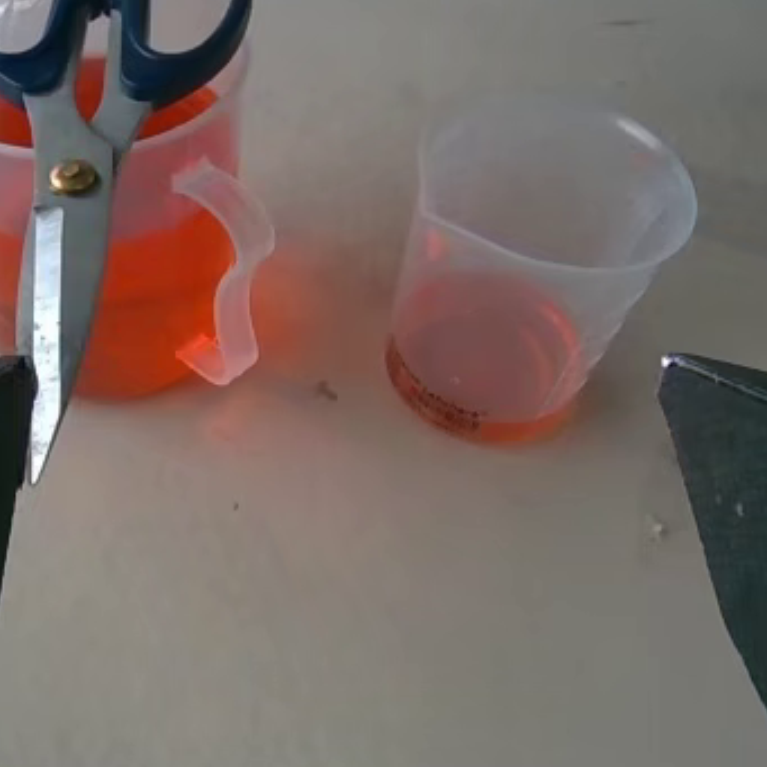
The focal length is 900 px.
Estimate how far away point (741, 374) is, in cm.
8.8
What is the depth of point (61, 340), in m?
0.15
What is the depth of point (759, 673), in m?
0.08
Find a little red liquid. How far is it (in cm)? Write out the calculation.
Pixel: (457, 322)
Edges: (395, 334), (576, 379)
Size in the image = sqrt((576 - 395)^2 + (379 - 334)^2) = 187 px
Real size ≈ 5.1 cm
Distance = focal length * real size / size in the image = 900 * 5.1 / 187 = 24.5 cm
